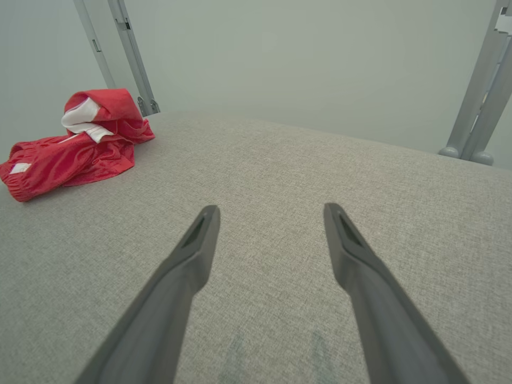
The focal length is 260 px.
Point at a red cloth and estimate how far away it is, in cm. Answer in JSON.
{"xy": [76, 159], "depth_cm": 30.1}
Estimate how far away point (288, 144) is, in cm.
35.9
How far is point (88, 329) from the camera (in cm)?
17.9
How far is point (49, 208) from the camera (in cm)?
29.1
